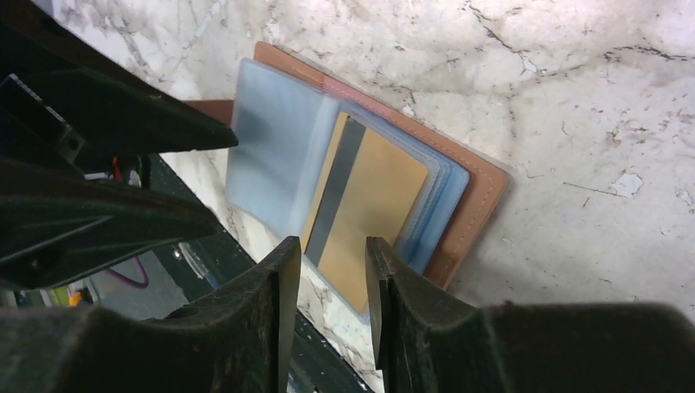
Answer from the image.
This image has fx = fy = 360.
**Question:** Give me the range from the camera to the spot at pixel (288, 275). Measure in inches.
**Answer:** around 4.4 inches

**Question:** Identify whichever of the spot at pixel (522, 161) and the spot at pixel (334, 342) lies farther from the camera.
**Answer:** the spot at pixel (334, 342)

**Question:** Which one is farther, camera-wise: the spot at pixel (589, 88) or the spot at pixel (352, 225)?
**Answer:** the spot at pixel (352, 225)

